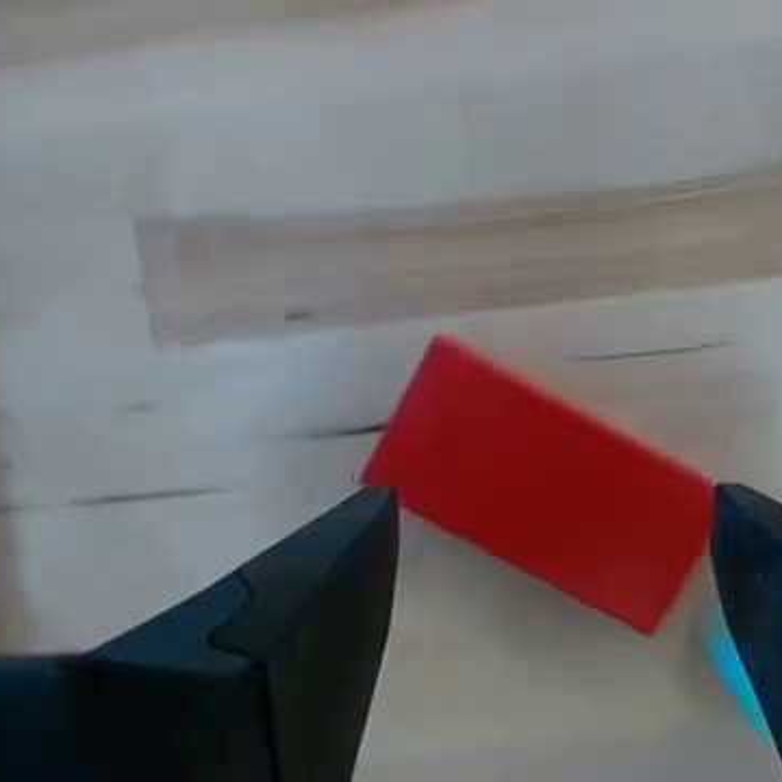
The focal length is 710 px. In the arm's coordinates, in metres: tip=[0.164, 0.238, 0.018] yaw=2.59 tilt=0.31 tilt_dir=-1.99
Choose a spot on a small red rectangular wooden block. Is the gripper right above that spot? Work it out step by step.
Small red rectangular wooden block: pixel (537, 478)
Going straight down, the gripper lands at: (559, 503)
Error right in the picture ≈ -0.004 m
Error up in the picture ≈ 0.005 m
Picture right, in the arm's axes = (cos(yaw), sin(yaw)) = (cos(2.59), sin(2.59)) = (-0.852, 0.524)
Picture up, in the arm's axes = (-sin(yaw), cos(yaw)) = (-0.524, -0.852)
Move = error right × picture right + error up × picture up = -0.004 × (-0.852, 0.524) + 0.005 × (-0.524, -0.852) = (0.001, -0.006) m
New position = tip + move = (0.164, 0.238) + (0.001, -0.006) = (0.165, 0.232) m
Distance to move = √(0.001² + (-0.006)²) = 0.006 m
Lined up (within 0.02 m)? 0.006 < 0.02, so yes
